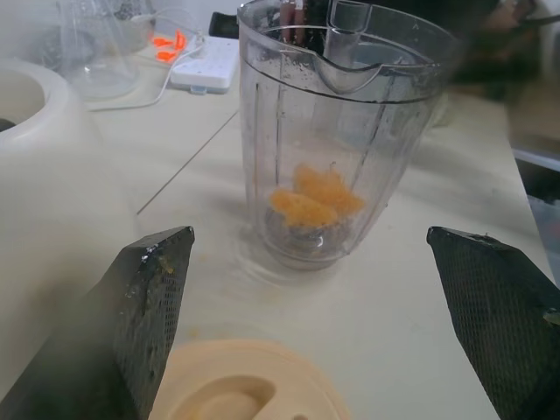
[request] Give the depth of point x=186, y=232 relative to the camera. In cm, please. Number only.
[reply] 9.5
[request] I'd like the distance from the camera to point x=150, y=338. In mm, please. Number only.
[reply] 67
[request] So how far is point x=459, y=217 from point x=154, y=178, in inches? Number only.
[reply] 12.6
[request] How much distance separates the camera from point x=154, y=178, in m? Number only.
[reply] 0.353
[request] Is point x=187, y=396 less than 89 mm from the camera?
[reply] No.
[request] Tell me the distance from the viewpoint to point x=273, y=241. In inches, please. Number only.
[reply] 10.4
